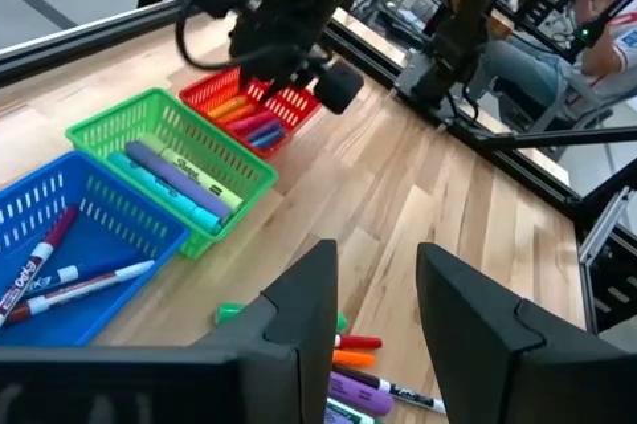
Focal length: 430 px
**Question:** how much do i slide the jaws over and up or down so they're lined up on the blue basket at (12, 265)
In cm, please.
**Answer:** 25.4 to the left, then 10.3 down

**Question:** If the hand keeps moving straight where it points, how far until the fingertips are level with the blue basket at (12, 265), in cm? Just the number.
**Answer:** 17.4

